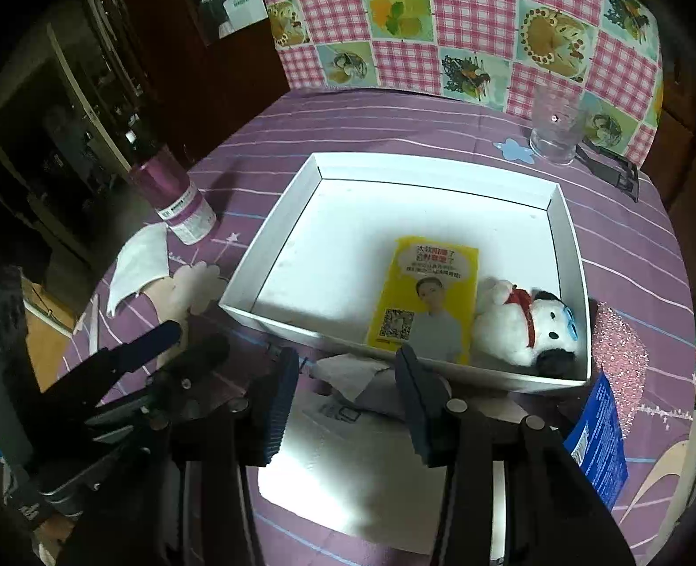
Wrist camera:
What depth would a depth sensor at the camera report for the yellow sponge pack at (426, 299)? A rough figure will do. approximately 0.18m
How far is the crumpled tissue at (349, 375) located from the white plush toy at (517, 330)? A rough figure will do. approximately 0.10m
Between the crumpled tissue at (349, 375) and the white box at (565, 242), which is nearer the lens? the crumpled tissue
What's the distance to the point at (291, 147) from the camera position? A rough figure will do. approximately 0.38m
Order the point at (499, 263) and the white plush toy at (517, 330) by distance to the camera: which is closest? the white plush toy at (517, 330)
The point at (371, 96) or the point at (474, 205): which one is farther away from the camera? the point at (371, 96)
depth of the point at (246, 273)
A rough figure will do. approximately 0.22m
